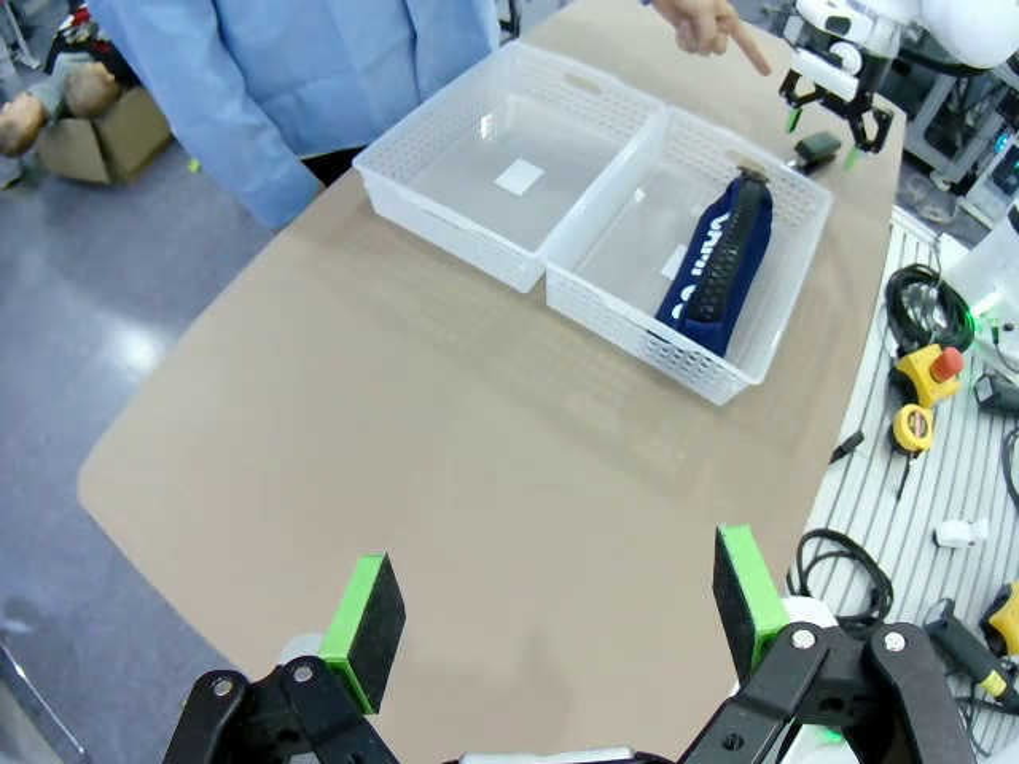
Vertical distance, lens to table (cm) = 46.1
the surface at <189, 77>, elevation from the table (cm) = 15.5
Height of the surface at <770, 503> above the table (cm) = 0.0
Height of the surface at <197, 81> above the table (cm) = 14.8
